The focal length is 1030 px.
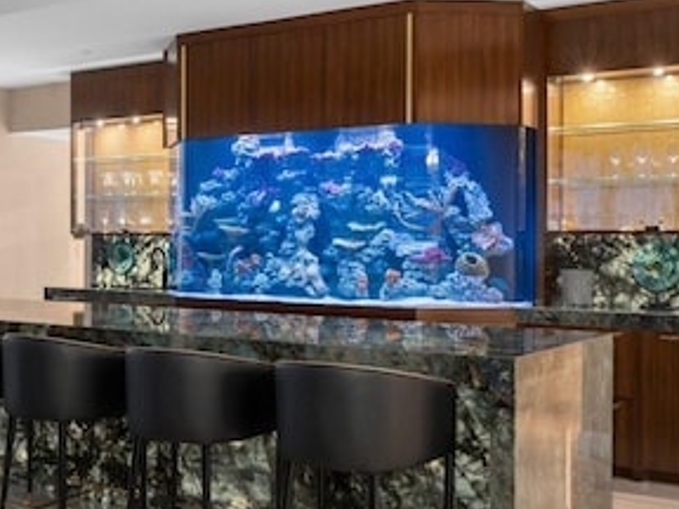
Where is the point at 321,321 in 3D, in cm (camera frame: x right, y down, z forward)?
(-9, 30, 467)

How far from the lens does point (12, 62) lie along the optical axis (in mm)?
8116

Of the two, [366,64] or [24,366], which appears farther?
[366,64]

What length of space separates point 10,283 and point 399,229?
15.1 ft

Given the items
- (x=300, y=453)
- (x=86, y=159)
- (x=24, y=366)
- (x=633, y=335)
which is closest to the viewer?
(x=300, y=453)

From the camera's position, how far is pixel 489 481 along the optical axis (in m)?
3.78

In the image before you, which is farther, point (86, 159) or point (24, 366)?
point (86, 159)

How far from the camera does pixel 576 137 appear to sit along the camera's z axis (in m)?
6.65

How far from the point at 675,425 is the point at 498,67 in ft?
7.38

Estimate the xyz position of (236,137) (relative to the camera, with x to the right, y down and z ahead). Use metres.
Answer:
(-0.72, -0.82, 7.18)

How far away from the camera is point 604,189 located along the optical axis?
260 inches

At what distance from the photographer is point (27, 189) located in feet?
32.0

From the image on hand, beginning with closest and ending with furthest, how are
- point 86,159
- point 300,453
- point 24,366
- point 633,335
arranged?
point 300,453, point 24,366, point 633,335, point 86,159

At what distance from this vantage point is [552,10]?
6530 millimetres

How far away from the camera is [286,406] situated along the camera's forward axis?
3567 millimetres

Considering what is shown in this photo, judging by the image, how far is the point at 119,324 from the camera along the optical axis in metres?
4.44

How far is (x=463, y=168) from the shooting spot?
6.43 meters

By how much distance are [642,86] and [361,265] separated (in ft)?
6.54

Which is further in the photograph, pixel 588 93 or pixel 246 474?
pixel 588 93

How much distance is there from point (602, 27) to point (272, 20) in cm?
204

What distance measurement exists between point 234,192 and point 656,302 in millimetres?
2810

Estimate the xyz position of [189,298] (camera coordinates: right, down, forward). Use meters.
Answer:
(-1.06, 0.31, 7.24)

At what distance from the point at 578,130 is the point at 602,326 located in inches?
50.8
